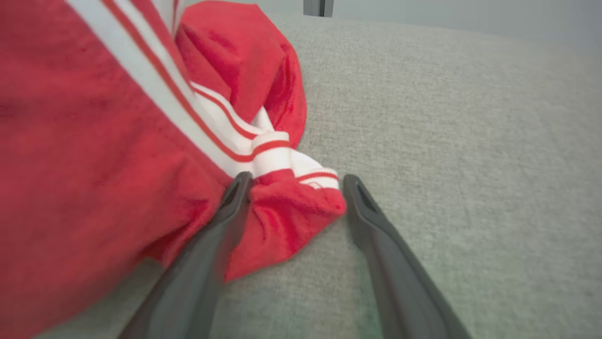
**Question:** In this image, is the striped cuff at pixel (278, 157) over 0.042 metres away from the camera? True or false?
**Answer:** True.

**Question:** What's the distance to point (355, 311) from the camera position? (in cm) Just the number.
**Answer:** 7.8

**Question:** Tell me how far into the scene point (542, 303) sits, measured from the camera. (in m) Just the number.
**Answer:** 0.078

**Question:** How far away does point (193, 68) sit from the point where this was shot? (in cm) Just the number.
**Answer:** 10.3

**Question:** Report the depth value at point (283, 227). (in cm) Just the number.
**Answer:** 8.9

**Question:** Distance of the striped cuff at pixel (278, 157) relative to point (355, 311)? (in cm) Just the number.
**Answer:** 6.4

